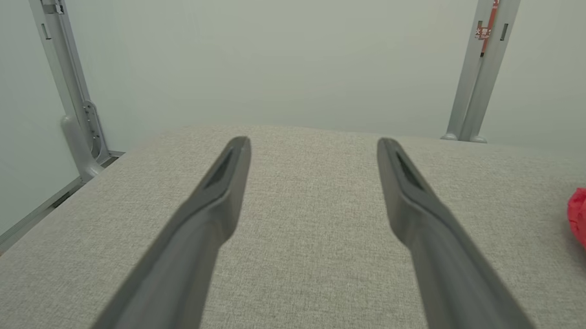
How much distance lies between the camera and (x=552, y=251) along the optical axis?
10.53 inches

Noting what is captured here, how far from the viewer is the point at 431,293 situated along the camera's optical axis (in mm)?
71

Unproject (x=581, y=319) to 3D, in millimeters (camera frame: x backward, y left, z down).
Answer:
(-219, -204, 110)

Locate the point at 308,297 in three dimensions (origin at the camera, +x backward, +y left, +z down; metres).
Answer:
(-0.241, -0.011, 0.097)

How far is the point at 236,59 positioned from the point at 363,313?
0.655 m

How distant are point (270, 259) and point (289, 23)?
568 mm

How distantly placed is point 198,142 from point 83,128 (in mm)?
577

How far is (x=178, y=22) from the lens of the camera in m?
0.724

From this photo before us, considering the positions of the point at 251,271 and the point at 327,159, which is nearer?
the point at 251,271

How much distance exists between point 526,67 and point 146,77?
2.958 feet

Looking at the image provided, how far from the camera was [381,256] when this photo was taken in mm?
268

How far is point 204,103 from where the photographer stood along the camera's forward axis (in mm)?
827

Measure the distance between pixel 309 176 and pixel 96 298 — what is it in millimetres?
218

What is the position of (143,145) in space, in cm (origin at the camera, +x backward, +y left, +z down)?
(-46.1, 21.5, -2.7)

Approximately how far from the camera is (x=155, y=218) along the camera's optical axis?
0.316 metres

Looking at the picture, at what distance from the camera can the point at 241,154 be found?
3.94 inches

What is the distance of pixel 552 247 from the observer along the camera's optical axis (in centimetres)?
27.1

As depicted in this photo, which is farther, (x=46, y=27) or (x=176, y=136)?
(x=46, y=27)

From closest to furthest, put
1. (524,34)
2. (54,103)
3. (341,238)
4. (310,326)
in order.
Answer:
(310,326) → (341,238) → (524,34) → (54,103)

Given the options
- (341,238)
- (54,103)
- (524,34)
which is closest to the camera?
(341,238)

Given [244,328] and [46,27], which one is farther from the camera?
[46,27]

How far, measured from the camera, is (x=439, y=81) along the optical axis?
689 millimetres

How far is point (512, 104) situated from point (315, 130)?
516 mm
